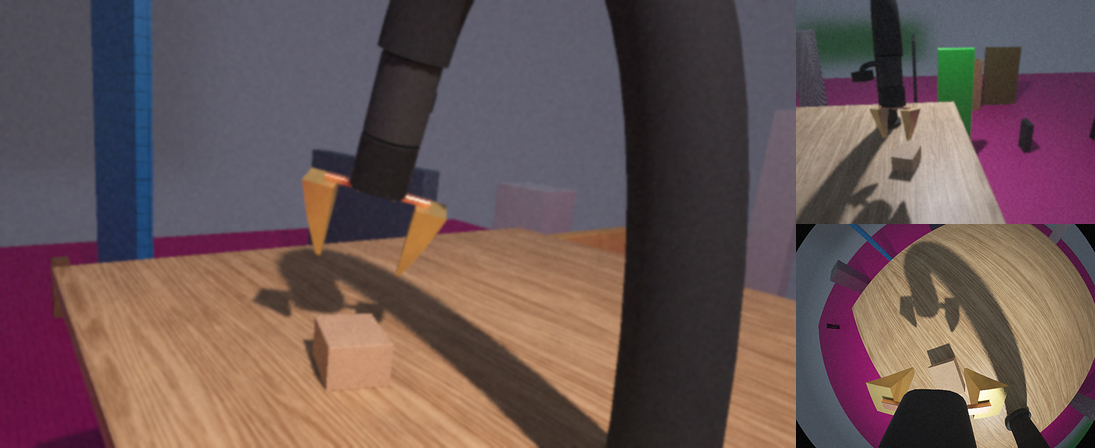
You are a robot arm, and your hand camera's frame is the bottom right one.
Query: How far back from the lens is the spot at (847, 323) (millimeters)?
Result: 1651 mm
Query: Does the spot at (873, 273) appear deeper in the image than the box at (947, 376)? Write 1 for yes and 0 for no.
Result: 1
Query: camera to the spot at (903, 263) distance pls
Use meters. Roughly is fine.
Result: 0.30 m
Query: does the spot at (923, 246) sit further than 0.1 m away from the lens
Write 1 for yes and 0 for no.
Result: 1
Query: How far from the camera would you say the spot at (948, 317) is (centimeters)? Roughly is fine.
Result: 27 cm
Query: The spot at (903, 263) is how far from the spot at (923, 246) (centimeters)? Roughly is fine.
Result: 10 cm
